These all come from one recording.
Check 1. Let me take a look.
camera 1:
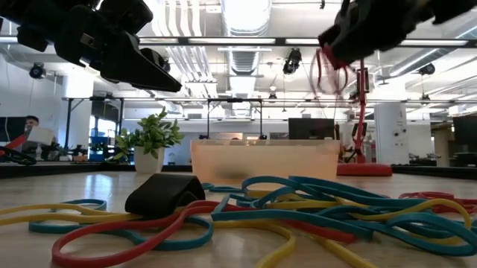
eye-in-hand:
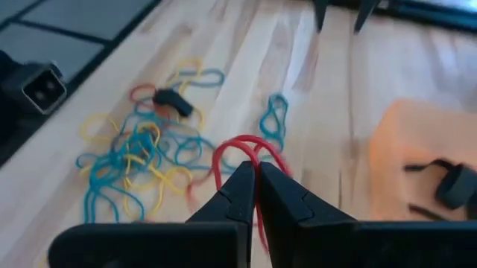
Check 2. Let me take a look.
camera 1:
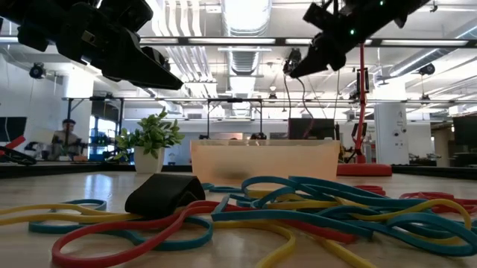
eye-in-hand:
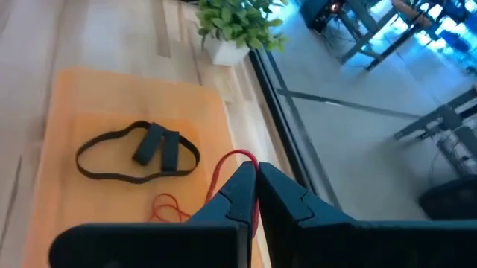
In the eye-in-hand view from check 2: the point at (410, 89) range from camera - 376 cm
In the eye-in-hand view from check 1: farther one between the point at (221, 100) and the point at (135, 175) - the point at (221, 100)
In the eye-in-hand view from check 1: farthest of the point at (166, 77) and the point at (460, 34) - the point at (460, 34)
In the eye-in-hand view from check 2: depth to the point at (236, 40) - 40 cm
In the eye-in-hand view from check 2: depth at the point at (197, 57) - 47 cm
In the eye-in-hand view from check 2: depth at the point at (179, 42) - 47 cm
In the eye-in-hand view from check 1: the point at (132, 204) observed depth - 25 cm
